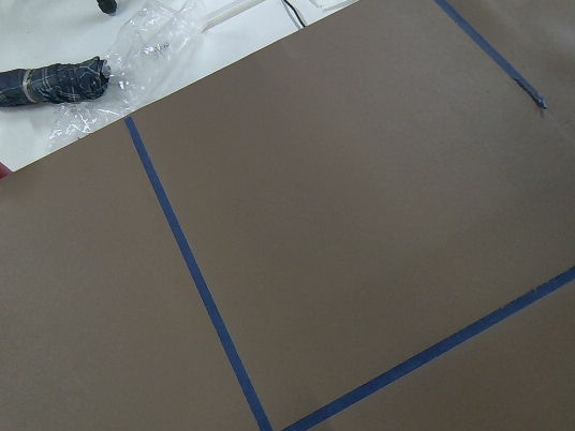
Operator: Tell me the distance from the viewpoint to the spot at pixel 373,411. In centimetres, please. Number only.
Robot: 42.4
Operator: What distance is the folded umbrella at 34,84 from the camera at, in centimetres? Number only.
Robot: 71.1
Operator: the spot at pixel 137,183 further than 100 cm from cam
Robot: no
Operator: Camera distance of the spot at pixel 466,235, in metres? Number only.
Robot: 0.478
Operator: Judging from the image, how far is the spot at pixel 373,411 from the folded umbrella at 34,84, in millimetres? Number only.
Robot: 633
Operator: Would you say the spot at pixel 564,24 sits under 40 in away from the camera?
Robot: yes
